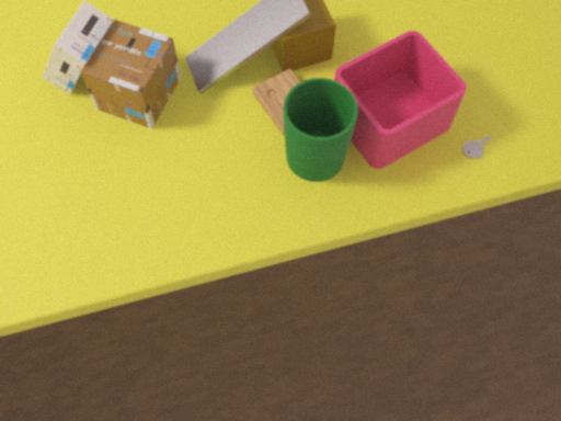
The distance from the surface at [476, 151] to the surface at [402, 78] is 14.8 centimetres.
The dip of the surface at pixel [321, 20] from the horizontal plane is 0 deg.
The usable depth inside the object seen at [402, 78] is 8.1 centimetres.
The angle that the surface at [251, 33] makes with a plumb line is 59 deg.
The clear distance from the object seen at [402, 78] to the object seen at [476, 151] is 2.9 centimetres.
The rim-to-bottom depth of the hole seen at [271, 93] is 0.3 centimetres.
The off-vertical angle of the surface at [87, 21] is 62 deg.
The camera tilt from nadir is 26 deg.
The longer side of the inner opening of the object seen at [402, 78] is 12.2 centimetres.
